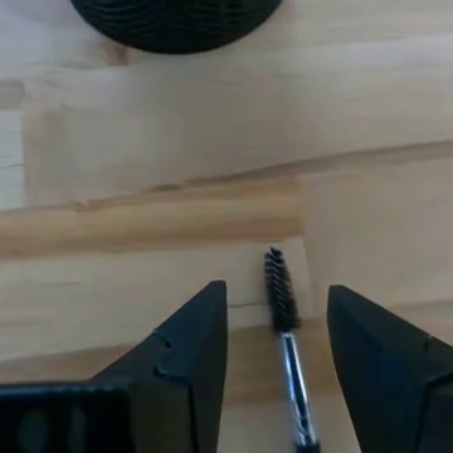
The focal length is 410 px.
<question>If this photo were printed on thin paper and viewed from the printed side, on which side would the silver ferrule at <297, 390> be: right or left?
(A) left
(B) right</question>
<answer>(B) right</answer>
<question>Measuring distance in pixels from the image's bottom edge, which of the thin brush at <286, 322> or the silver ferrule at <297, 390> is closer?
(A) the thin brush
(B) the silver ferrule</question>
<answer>(B) the silver ferrule</answer>
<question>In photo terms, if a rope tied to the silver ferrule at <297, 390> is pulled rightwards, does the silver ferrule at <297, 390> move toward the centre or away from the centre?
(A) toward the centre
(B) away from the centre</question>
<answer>(B) away from the centre</answer>
